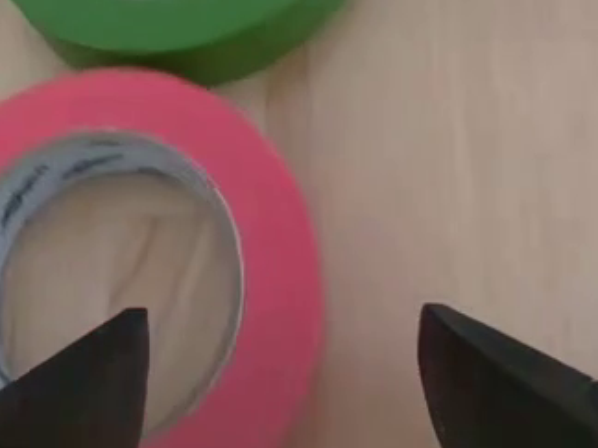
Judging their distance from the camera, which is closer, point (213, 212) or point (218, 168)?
point (218, 168)

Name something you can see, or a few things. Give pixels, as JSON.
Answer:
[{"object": "flat pink tape ring", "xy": [98, 279]}]

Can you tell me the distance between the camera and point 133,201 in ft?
0.573

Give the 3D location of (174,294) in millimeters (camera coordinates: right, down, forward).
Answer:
(-36, 20, 167)

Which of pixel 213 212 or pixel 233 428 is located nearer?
pixel 233 428

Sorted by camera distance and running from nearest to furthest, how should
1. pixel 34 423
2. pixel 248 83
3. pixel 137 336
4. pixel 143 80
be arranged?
pixel 34 423 → pixel 137 336 → pixel 143 80 → pixel 248 83

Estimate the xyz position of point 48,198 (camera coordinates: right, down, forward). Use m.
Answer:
(-0.075, -0.008, 0.172)

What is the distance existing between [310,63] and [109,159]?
67mm

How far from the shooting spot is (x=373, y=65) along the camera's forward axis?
0.595 ft

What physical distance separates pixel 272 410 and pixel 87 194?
8.8cm

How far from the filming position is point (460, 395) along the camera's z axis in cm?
9.2

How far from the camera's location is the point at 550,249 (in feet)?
0.542

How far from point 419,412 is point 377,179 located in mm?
63

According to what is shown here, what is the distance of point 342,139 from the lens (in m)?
0.176

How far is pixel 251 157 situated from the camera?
0.150 meters

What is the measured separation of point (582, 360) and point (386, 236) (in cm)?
5.7

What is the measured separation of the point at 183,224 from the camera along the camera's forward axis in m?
0.172

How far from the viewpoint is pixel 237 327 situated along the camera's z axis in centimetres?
14.0
